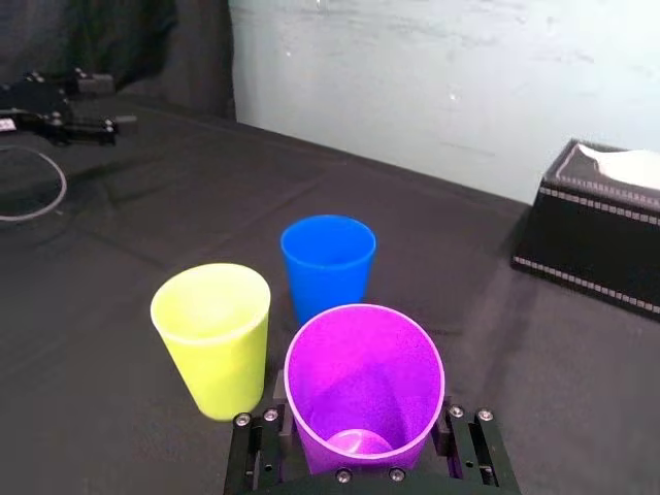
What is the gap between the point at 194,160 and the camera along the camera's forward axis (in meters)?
0.58

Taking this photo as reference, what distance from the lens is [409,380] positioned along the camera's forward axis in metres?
0.17

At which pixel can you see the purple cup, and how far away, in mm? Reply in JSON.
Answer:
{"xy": [363, 376], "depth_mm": 187}

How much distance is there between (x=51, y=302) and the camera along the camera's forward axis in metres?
0.34

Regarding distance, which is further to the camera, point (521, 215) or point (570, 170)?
point (521, 215)

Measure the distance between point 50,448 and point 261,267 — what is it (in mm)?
203

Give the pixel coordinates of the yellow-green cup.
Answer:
[211,330]

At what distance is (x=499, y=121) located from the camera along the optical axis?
0.72 m

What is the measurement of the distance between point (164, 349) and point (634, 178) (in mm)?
404

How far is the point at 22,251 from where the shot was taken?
1.284 feet

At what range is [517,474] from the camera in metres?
0.23

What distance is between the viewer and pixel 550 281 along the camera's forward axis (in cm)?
37.6

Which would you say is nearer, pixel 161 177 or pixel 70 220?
pixel 70 220

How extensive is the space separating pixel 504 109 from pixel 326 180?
0.39 meters

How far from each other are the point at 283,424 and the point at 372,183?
16.54 inches

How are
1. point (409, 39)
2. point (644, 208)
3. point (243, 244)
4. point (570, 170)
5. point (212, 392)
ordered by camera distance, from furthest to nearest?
point (409, 39) > point (243, 244) > point (570, 170) > point (644, 208) > point (212, 392)

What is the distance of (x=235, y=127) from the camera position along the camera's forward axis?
69.9cm

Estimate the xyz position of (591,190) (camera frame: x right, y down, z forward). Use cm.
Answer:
(20.6, -5.1, 32.2)

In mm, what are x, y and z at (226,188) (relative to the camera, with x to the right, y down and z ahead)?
(-136, -83, 512)
